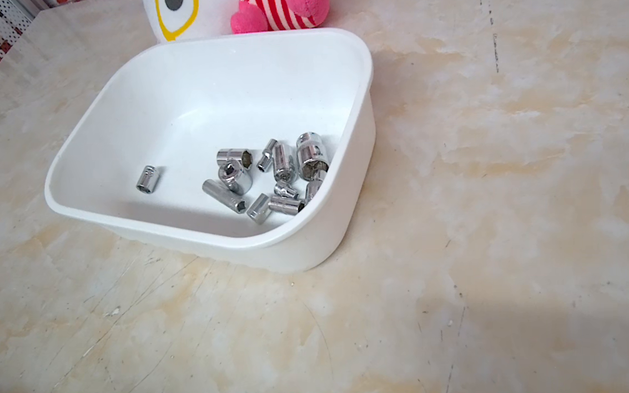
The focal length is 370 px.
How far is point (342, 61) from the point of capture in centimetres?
28.1

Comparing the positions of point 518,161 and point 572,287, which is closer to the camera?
point 572,287

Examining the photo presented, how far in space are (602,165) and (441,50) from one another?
0.16 metres

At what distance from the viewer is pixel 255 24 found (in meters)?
0.38

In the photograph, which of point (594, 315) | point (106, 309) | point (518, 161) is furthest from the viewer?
point (106, 309)

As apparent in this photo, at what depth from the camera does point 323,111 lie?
1.054ft

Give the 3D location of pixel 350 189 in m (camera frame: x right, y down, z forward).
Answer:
(0.024, -0.004, 0.239)

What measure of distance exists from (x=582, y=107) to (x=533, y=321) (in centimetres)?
14.9

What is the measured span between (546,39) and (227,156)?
0.27m

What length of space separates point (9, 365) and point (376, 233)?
0.31 meters

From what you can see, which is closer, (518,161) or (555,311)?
(555,311)

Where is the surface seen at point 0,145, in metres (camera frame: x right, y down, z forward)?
(-0.409, -0.059, 0.521)

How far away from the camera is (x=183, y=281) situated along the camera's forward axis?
0.954ft

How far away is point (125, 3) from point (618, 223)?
0.71 m

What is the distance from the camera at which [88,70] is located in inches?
21.73

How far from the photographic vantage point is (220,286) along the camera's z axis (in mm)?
275

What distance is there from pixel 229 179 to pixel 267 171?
0.03 metres

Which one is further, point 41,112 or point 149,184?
point 41,112

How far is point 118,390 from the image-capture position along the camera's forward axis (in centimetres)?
25.7

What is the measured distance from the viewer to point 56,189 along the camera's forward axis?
29.9 cm

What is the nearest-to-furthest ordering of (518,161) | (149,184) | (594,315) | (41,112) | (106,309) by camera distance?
1. (594,315)
2. (518,161)
3. (106,309)
4. (149,184)
5. (41,112)

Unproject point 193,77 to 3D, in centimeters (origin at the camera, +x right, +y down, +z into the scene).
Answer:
(-11.0, -9.9, 36.3)

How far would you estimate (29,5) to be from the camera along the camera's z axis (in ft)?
2.48
